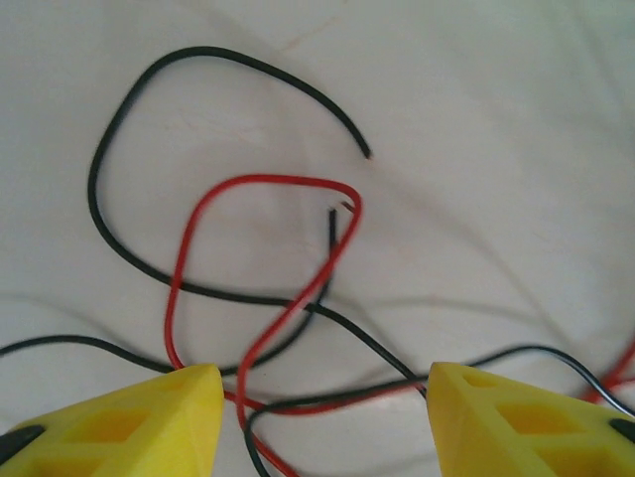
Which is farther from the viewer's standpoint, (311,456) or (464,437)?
(311,456)

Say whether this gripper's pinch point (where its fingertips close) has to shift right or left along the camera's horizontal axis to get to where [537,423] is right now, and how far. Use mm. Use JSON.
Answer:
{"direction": "right", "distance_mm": 39}

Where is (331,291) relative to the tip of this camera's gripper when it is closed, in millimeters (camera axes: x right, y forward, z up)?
(4, 61, 14)

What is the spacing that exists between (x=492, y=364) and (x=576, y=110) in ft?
0.332

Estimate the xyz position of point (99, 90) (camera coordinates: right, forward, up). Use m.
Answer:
(-0.083, 0.147, 0.056)

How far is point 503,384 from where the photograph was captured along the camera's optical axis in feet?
0.253

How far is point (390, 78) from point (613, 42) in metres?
0.080

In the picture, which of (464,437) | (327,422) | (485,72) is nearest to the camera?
(464,437)

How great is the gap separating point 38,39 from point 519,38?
0.177m

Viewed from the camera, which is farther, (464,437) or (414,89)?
(414,89)

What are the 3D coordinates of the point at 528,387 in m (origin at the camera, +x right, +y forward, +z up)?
(0.041, 0.076, -0.029)

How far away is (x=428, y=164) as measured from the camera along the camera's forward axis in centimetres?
14.6

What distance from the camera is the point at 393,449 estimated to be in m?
0.162

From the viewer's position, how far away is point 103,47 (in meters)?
0.144

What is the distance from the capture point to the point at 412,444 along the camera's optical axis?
0.531 ft

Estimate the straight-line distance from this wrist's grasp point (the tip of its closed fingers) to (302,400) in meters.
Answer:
0.074

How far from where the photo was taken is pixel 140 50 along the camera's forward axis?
0.144 meters

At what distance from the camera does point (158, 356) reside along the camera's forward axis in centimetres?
16.0

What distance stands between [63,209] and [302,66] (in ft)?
0.356

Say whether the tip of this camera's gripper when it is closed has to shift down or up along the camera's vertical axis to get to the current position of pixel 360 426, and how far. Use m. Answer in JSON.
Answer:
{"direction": "down", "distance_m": 0.044}

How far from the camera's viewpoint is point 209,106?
14.6cm

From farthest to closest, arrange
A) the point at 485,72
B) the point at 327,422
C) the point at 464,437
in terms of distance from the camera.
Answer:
the point at 327,422
the point at 485,72
the point at 464,437

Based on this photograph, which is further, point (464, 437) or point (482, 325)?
point (482, 325)

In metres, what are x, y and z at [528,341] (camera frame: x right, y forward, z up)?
(0.084, 0.154, -0.041)

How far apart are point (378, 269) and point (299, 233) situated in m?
0.034

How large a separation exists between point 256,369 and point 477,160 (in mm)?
119

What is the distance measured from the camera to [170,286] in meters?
0.156
